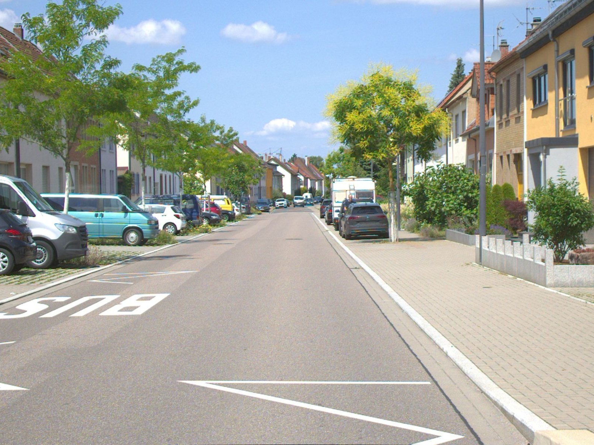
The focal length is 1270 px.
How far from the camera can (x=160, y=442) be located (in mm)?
8145

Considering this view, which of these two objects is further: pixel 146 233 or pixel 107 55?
pixel 146 233

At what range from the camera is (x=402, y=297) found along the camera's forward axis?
2038 cm

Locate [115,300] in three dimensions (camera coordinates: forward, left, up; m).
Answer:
(20.17, 2.88, -1.23)

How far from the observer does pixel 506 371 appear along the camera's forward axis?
11344 millimetres

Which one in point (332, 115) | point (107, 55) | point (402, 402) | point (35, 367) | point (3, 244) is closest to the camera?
point (402, 402)

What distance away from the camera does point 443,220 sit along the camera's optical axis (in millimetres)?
56505

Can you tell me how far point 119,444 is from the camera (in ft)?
26.6

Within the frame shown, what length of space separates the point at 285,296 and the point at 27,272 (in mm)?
9426

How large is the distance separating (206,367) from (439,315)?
19.2 feet

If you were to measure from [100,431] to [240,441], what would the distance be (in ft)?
3.35

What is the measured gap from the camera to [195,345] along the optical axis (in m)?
13.7

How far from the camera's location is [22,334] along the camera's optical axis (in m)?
15.3

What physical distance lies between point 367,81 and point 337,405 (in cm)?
3596

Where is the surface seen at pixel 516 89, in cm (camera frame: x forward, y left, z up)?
(5104, -883, 531)

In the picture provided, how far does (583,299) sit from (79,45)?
1754cm

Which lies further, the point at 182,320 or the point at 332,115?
the point at 332,115

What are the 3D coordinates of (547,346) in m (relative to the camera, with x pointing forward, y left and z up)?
(13.14, -2.59, -1.28)

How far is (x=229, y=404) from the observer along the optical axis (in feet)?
32.0

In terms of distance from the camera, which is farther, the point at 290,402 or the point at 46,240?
the point at 46,240

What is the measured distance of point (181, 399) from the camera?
9968mm

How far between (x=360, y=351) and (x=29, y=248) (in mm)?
15603

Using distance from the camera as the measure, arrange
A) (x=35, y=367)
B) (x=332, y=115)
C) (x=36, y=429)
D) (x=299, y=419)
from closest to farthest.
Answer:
(x=36, y=429)
(x=299, y=419)
(x=35, y=367)
(x=332, y=115)
